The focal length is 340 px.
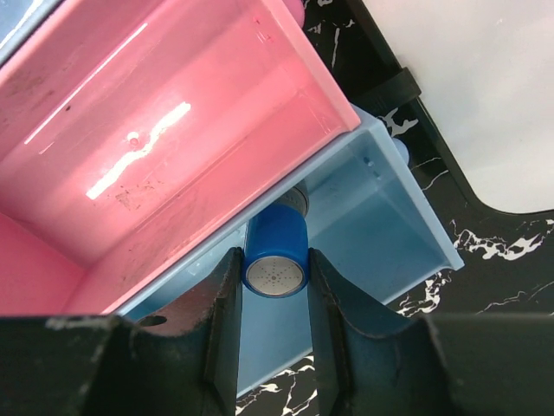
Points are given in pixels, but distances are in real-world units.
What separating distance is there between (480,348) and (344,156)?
16.0 centimetres

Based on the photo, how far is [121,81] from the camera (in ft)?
0.51

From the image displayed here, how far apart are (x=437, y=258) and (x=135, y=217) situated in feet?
0.50

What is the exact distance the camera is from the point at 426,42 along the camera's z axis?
13.3cm

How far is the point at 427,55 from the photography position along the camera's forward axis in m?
0.14

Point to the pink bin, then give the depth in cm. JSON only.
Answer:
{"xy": [164, 146], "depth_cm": 17.1}

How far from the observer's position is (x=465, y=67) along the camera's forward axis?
133mm

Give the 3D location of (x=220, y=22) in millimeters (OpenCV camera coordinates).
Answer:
(-27, -84, 149)

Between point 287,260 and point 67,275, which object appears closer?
point 287,260

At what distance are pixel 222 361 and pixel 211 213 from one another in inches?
2.46

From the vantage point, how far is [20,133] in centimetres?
14.8

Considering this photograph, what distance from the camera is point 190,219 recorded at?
0.458ft

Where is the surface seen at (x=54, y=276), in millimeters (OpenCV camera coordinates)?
(-119, 34, 177)

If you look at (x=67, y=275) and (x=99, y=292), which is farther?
(x=67, y=275)

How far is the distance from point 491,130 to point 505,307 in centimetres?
17.7

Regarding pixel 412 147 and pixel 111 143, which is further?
pixel 412 147

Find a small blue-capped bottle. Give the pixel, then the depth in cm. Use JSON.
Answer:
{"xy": [275, 252], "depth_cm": 12.0}

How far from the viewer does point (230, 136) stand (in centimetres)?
17.3

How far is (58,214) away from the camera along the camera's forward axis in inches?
7.08
